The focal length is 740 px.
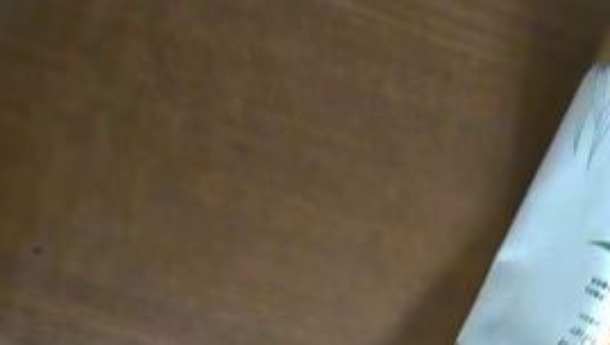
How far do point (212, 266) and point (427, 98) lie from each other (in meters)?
0.107

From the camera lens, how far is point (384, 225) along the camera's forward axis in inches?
11.43

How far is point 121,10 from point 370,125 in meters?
0.110

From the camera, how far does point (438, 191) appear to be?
289 mm

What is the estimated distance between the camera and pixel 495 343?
259 millimetres

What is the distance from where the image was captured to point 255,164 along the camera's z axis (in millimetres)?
295

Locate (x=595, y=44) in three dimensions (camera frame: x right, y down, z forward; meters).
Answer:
(0.109, -0.048, 0.287)

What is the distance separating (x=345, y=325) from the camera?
29.0 cm

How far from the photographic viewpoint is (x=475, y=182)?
288 mm

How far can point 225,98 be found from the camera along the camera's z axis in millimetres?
297

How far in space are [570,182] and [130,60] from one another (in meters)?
0.174

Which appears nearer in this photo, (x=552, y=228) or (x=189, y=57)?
(x=552, y=228)

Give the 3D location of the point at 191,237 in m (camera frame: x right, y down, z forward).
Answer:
(-0.046, 0.026, 0.296)

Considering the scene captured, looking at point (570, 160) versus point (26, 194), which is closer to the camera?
point (570, 160)

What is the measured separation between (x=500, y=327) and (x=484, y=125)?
0.079 meters

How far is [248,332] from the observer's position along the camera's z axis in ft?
0.959

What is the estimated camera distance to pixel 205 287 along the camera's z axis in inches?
11.58

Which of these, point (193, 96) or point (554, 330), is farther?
point (193, 96)

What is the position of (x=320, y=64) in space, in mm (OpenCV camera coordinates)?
(6, -41, 295)

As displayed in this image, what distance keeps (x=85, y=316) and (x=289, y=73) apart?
12.9 cm

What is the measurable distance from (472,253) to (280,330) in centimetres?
8.2
